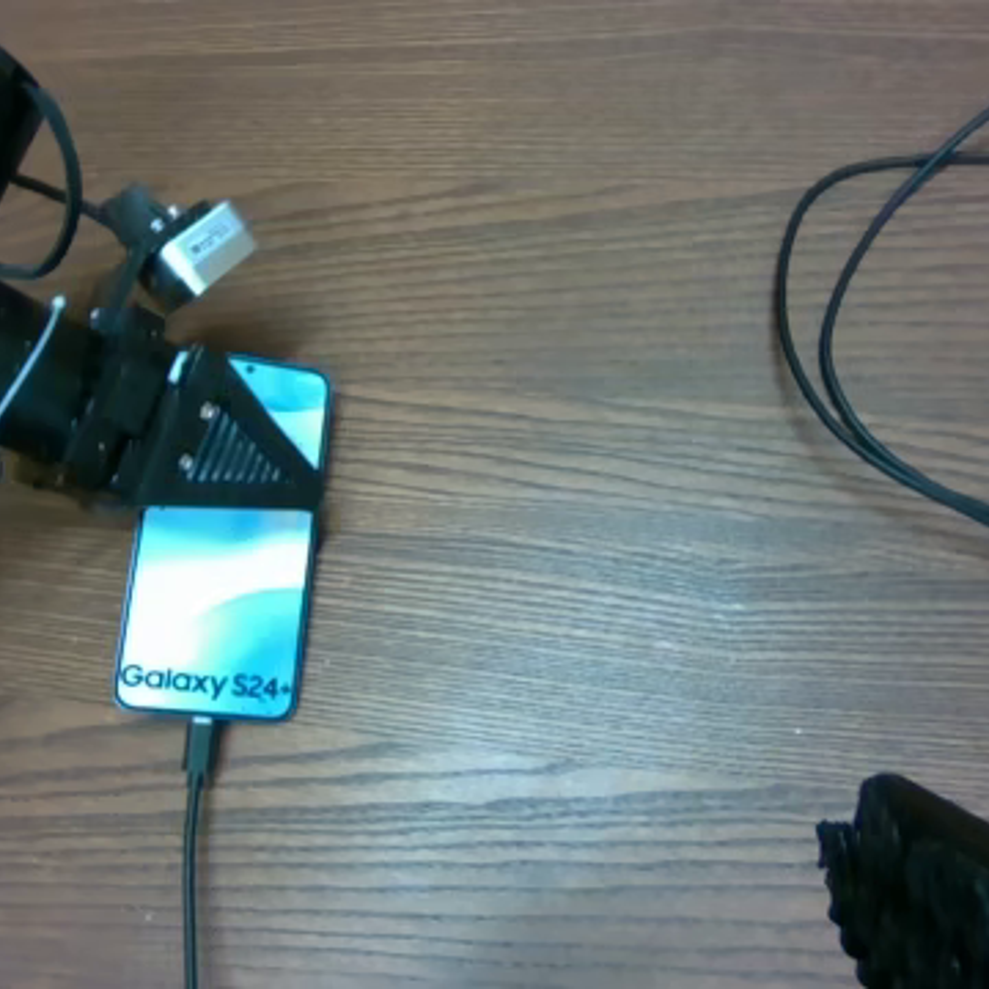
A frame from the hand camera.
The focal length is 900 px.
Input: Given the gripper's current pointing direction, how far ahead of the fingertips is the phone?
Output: approx. 247 mm
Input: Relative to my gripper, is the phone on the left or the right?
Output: left
